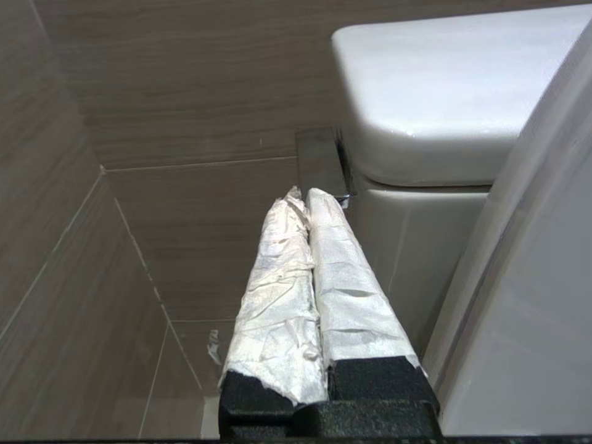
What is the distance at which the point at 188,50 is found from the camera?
40.0cm

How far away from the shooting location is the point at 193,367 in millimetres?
788

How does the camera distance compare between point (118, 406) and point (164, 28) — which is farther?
point (118, 406)

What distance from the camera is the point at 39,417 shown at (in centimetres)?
33.6

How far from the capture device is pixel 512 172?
0.515 ft

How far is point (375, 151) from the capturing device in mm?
194

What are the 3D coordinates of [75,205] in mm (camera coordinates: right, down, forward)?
(-240, -18, 416)

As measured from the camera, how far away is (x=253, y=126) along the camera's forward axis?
455 millimetres

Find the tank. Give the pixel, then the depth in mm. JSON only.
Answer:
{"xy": [425, 92], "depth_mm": 205}

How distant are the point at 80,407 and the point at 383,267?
1.220 feet

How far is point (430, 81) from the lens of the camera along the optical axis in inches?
8.41

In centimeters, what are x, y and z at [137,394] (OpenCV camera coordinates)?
(-22.6, 24.7, 54.7)

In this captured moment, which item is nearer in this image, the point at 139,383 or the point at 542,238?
the point at 542,238

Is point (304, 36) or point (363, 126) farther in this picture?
point (304, 36)

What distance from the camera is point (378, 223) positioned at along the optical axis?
8.36 inches

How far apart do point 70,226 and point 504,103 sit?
0.402 metres

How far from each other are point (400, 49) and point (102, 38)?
299 millimetres

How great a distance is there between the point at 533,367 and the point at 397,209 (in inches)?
3.75
